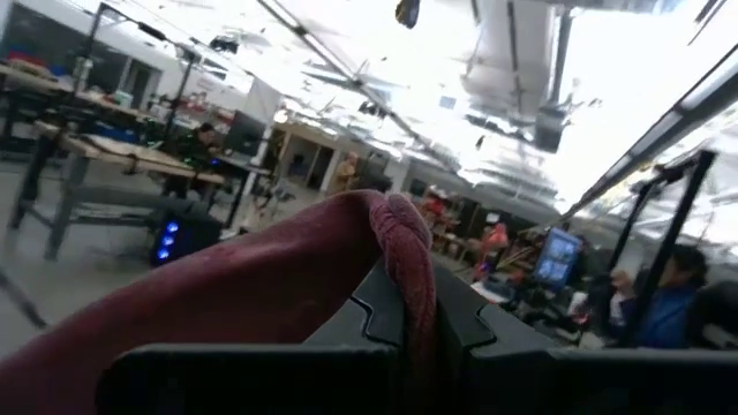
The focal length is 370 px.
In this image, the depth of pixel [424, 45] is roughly 4.04 m.
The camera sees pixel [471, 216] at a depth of 4.99 m.
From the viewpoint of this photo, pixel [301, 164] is 4.98 m away.
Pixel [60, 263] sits 2.51 m from the camera.
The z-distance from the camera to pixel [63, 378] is 0.11 m.
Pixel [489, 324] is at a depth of 0.06 m.
